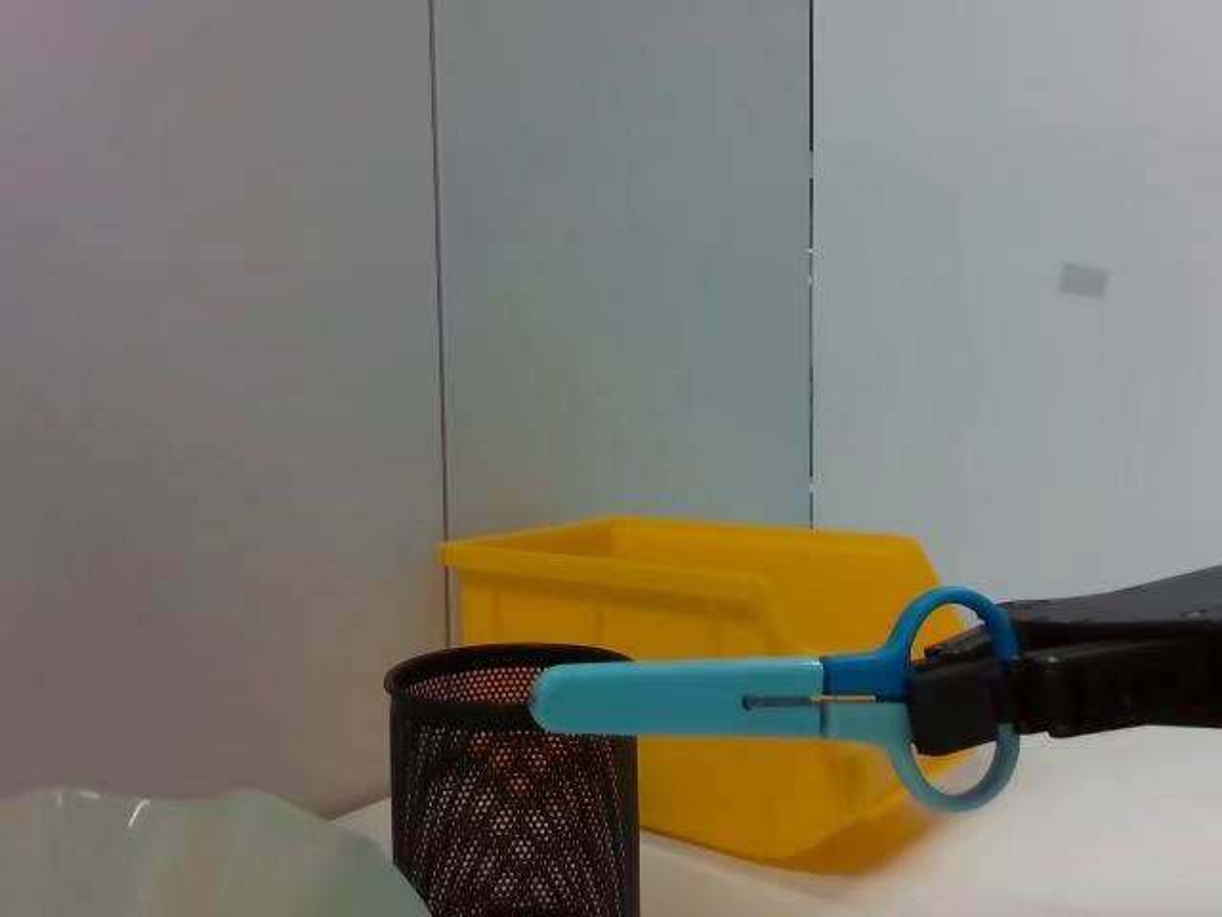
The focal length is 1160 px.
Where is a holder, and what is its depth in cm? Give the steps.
Pixel: (512, 784)
Endpoints: (392, 780), (636, 780)
Apparent size = 636 − 392 = 244 px
Physical size ≈ 7.5 cm
Depth = focal length × physical size ÷ apparent size = 1160 × 7.5 ÷ 244 = 35.7 cm
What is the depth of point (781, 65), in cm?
84.6
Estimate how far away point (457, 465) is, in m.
0.598
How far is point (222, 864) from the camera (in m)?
0.381
